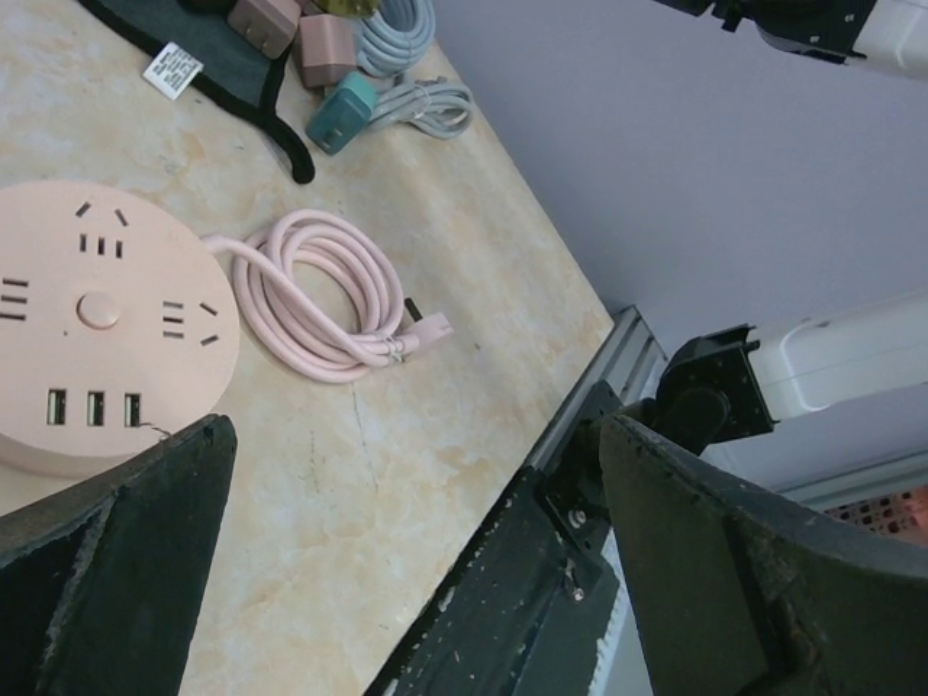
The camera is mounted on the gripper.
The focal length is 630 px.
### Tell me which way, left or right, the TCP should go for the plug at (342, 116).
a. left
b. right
a

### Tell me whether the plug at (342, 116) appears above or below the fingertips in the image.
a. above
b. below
a

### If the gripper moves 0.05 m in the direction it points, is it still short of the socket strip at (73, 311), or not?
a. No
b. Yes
b

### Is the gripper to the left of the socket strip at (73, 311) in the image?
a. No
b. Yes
a

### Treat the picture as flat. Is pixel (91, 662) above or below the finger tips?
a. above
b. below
b

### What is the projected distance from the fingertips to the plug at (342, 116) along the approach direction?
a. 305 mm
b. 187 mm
a

